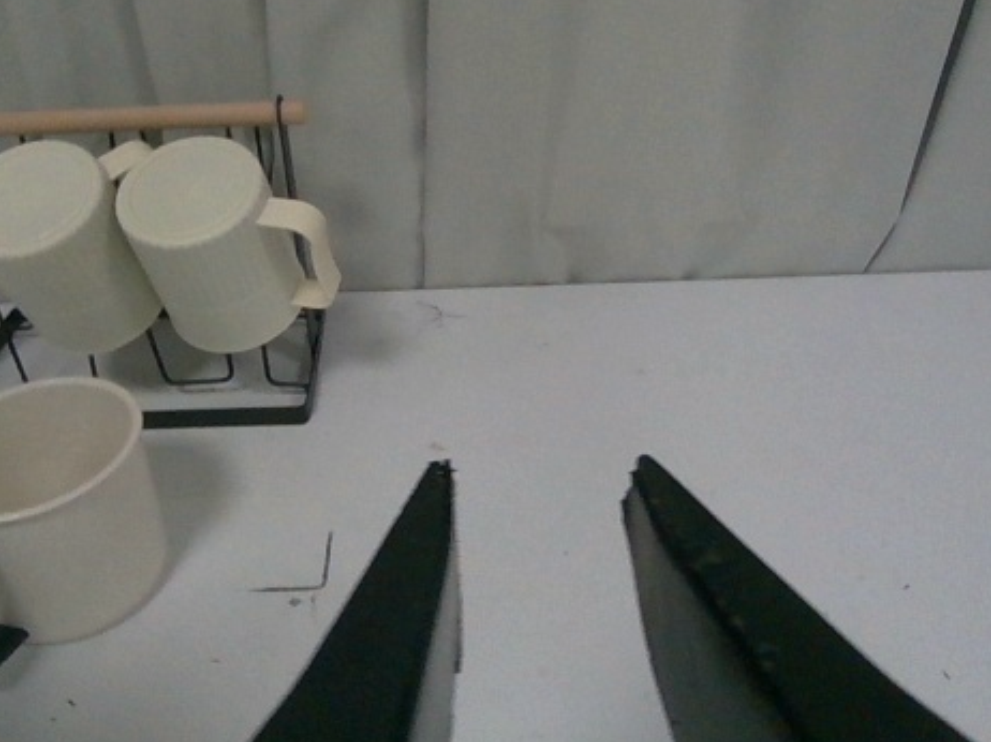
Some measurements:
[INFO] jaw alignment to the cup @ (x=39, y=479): left 8.1 inches, down 8.9 inches
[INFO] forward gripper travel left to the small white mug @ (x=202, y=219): 11.7 inches
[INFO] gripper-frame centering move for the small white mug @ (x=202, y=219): left 4.8 inches, down 4.3 inches
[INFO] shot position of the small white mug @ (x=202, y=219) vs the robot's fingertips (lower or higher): higher
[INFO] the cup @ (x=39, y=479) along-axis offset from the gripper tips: 9.5 inches
